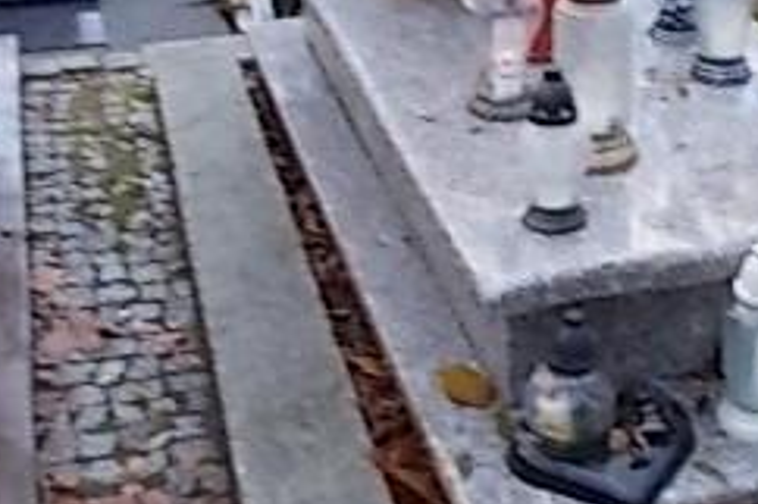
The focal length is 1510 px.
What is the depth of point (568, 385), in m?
2.101
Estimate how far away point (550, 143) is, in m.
2.284
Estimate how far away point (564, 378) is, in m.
2.101
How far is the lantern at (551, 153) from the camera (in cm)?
233.4
